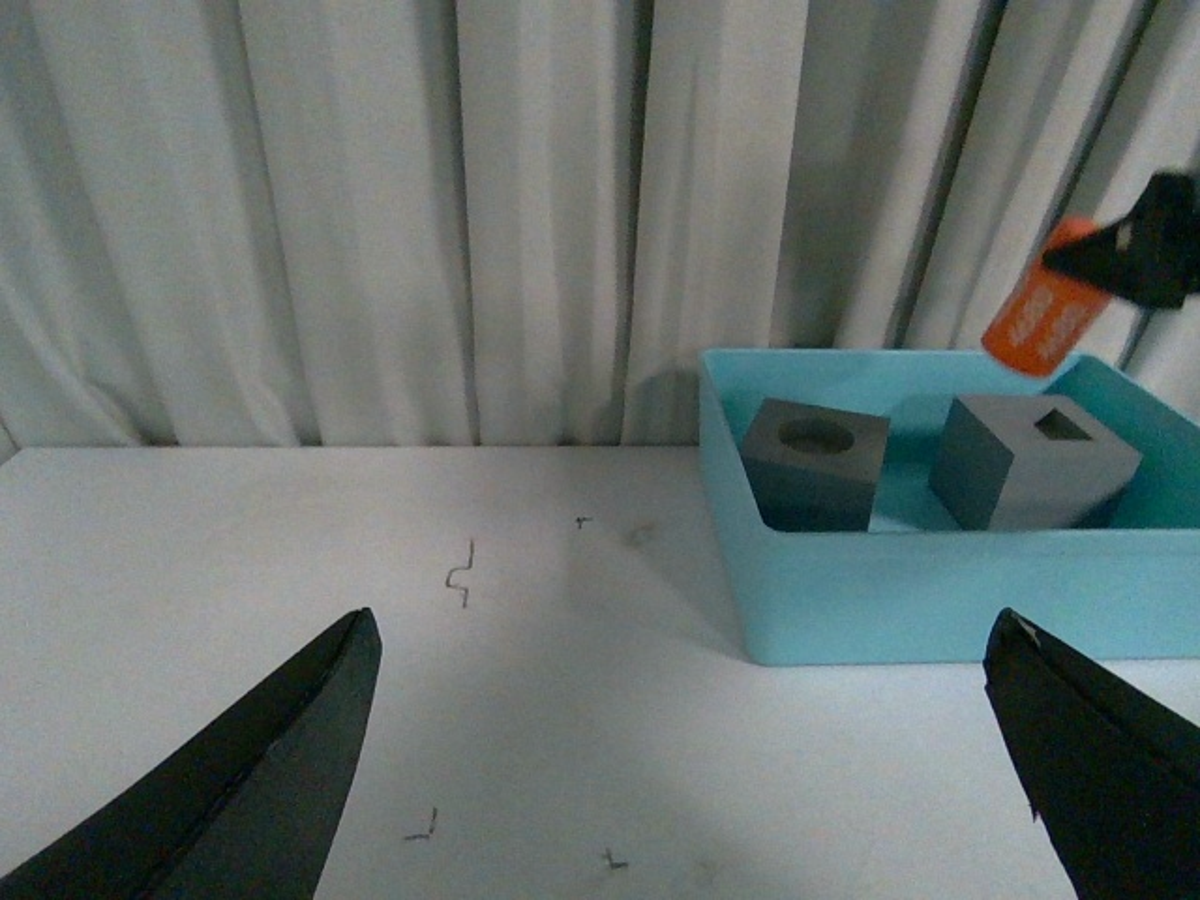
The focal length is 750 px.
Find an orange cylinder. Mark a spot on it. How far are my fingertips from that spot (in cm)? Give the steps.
Where the fingertips would meet: pixel (665, 618), depth: about 10.2 cm
Orange cylinder: pixel (1052, 308), depth: about 35.0 cm
Ahead = object depth - fingertip depth = 35.0 - 10.2 = 24.8 cm
Right of the fingertips: about 20.5 cm
Down from the fingertips: about -9.3 cm
Distance = sqrt(ahead^2 + right^2 + down^2) = sqrt(24.8^2 + 20.5^2 + (-9.3)^2) = 33.5 cm
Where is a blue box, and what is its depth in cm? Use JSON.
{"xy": [889, 614], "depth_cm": 40.6}
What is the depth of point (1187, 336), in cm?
60.7
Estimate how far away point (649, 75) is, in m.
0.470
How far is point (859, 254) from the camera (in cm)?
55.7
